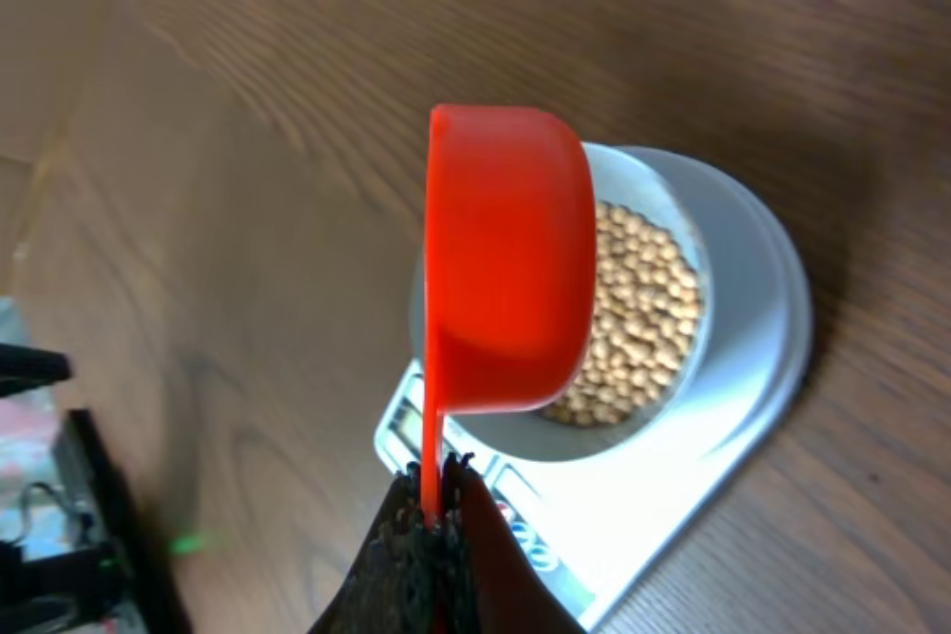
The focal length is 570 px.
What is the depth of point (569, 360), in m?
0.094
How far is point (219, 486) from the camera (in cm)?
46.2
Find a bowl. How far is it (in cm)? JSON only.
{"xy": [522, 434], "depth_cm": 22.9}
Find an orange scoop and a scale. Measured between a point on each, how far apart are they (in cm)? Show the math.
Orange scoop: pixel (509, 194), depth ≈ 9.3 cm
Scale: pixel (596, 511), depth ≈ 25.0 cm
Difference in the image plane ≈ 12.3 cm
Depth difference = 25.0 − 9.3 = 15.7 cm
Distance = √(difference in the image plane² + depth difference²) = √(12.3² + 15.7²) = 19.9 cm
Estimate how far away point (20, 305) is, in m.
0.808
